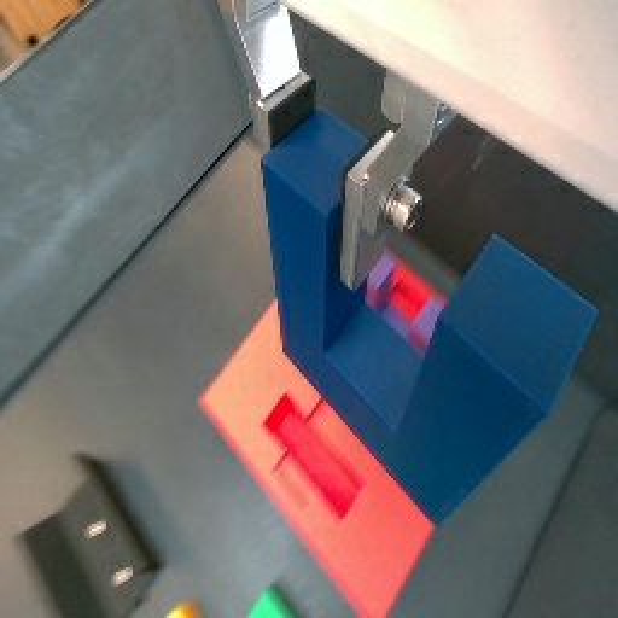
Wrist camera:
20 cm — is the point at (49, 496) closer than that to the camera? No
